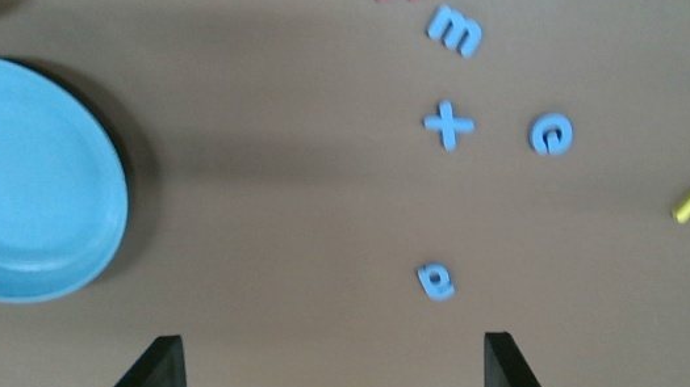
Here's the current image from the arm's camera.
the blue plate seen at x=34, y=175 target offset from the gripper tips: 0.250 meters to the left, 0.018 meters up, 0.238 meters forward
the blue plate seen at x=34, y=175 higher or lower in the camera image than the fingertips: higher
